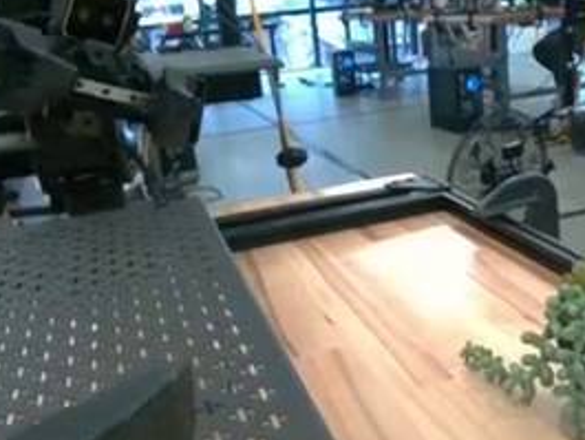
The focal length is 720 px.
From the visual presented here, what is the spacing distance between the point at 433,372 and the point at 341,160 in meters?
3.299

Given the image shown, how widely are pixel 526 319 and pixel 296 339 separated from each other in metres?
0.177

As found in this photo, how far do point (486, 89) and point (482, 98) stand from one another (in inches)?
2.39

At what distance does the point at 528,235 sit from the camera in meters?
0.644

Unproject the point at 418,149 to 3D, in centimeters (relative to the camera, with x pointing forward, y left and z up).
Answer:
(378.7, -68.0, 37.4)

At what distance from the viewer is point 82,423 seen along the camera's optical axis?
0.271 feet

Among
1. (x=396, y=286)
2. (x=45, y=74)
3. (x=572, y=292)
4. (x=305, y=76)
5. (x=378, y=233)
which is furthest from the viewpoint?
(x=305, y=76)

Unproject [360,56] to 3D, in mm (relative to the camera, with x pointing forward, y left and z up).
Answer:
(5123, -503, 1153)

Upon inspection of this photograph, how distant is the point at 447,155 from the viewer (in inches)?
143.41

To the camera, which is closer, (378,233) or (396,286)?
(396,286)

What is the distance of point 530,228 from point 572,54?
11.763 feet

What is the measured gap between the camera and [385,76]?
16.798ft

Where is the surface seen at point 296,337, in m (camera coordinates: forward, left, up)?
(0.553, -0.005, -0.090)

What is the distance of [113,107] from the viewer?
569 millimetres

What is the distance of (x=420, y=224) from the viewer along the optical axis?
2.518 ft

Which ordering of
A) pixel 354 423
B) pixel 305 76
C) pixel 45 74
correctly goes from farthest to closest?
1. pixel 305 76
2. pixel 45 74
3. pixel 354 423

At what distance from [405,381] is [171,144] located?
0.257 meters

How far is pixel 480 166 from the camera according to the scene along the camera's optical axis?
318.4cm

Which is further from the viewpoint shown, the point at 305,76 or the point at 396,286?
the point at 305,76

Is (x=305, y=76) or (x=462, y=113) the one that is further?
(x=305, y=76)

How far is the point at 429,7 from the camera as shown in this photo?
173.20 inches

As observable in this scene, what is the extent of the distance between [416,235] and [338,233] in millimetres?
86

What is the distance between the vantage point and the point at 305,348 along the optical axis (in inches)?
20.93
